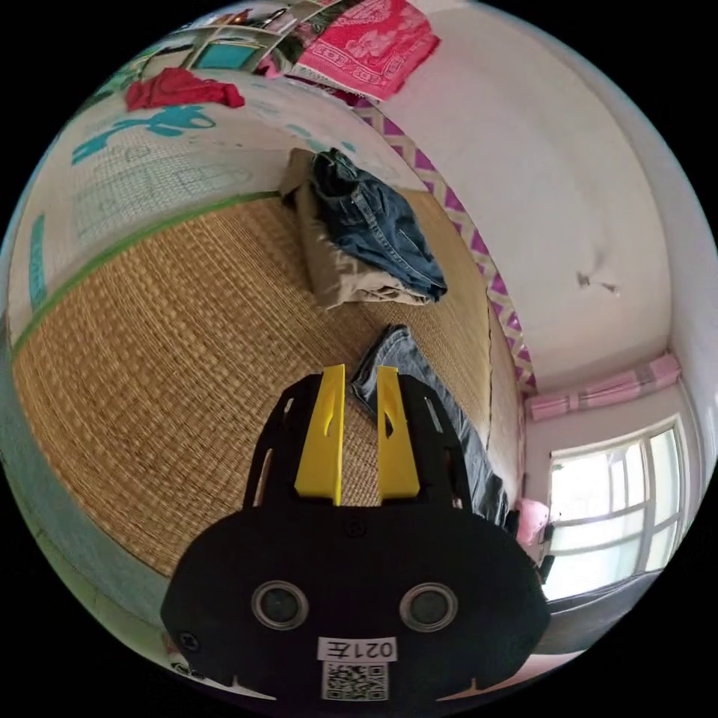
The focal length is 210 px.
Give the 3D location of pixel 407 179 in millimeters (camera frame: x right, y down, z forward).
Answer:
(333, -1341, 1145)

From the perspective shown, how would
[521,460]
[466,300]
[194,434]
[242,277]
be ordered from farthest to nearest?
[521,460] > [466,300] > [242,277] > [194,434]

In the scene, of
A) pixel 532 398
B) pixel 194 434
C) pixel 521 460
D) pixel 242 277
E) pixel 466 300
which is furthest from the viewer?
pixel 532 398

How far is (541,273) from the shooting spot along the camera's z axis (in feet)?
5.025

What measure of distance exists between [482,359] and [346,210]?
1044 millimetres

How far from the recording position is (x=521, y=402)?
7.355 feet

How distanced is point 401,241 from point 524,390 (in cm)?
315.5

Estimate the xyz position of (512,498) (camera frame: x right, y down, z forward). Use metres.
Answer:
(1.194, 1.039, 1.204)

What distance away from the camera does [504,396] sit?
1356 millimetres

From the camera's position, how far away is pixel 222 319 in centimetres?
23.4

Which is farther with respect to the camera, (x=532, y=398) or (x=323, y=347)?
(x=532, y=398)

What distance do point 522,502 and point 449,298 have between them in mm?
1779

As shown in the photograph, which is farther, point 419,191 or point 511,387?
point 511,387

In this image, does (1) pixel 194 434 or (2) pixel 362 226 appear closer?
(1) pixel 194 434

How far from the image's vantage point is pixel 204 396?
0.200 metres

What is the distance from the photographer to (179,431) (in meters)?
0.170

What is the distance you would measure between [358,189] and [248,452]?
1.419ft

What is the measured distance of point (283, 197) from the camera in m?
0.338

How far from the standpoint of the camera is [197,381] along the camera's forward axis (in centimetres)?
19.9

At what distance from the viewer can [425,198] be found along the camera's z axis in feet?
4.112

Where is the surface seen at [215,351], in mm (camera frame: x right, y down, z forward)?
(-176, -17, 221)

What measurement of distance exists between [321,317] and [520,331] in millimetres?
2594

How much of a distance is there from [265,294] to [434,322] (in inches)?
21.77
